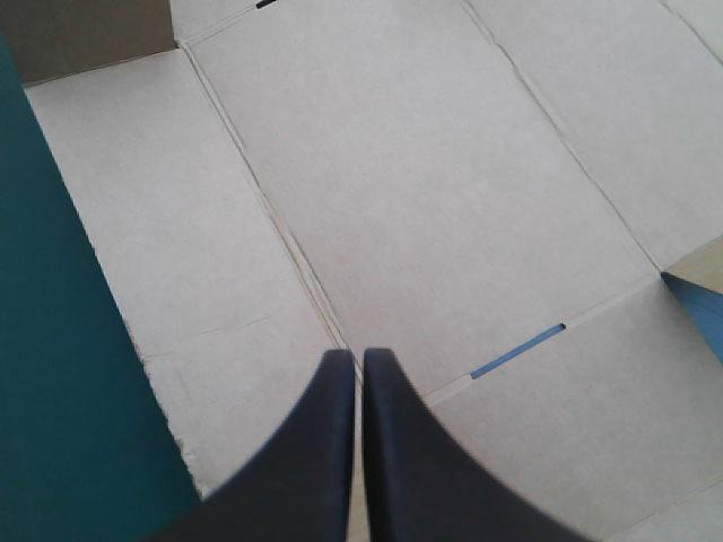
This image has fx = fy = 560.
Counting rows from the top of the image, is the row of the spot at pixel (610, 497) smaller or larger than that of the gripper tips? larger
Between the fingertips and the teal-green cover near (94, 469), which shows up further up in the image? the fingertips
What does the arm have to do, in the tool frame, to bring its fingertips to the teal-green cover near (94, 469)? left by 5.8 inches, down by 6.3 inches and forward by 6.0 inches
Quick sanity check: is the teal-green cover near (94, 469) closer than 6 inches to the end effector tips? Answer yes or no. no
